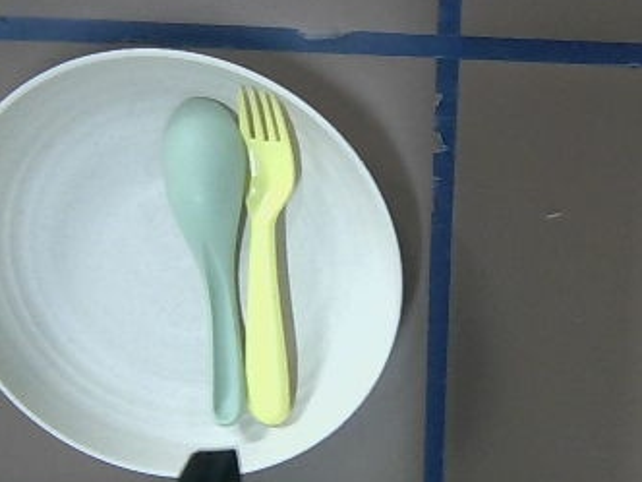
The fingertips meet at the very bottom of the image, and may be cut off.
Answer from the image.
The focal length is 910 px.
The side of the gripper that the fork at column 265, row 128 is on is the left.
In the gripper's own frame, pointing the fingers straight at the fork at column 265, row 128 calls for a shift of 9.5 cm left and 4.2 cm up.
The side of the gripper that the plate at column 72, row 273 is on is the left.
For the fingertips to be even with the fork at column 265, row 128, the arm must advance 24.4 cm.
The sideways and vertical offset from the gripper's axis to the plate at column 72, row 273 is 19.2 cm left and 2.6 cm down.
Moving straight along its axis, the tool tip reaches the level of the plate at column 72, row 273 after 25.8 cm.
